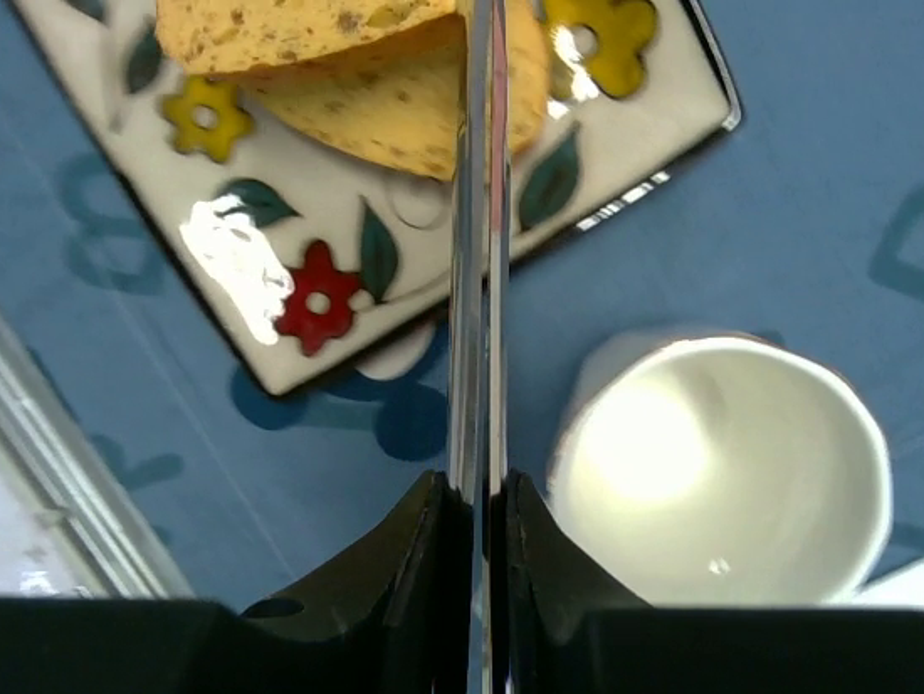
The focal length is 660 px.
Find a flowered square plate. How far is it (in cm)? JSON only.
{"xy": [313, 251], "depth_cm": 25.7}
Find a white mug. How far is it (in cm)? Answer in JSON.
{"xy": [719, 474], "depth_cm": 24.2}
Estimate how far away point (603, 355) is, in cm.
24.7
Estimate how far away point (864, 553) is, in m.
0.161
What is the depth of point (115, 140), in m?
0.250
